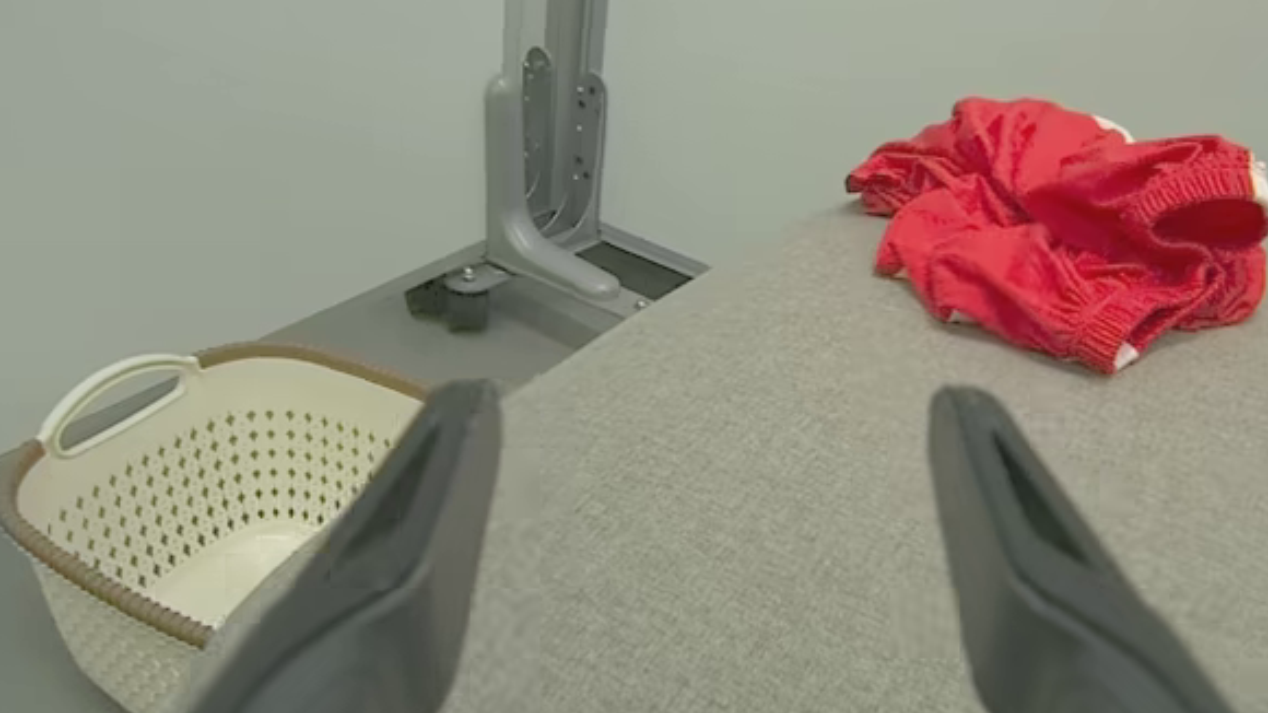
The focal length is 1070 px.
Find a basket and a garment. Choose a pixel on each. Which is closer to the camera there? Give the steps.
Basket: pixel (202, 508), depth ≈ 74.9 cm
Garment: pixel (1072, 230), depth ≈ 46.0 cm
Comparison: 46.0 < 74.9
Closer to the camera: garment
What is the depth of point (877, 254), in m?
0.476
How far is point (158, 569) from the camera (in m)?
0.720
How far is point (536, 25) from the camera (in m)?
1.026
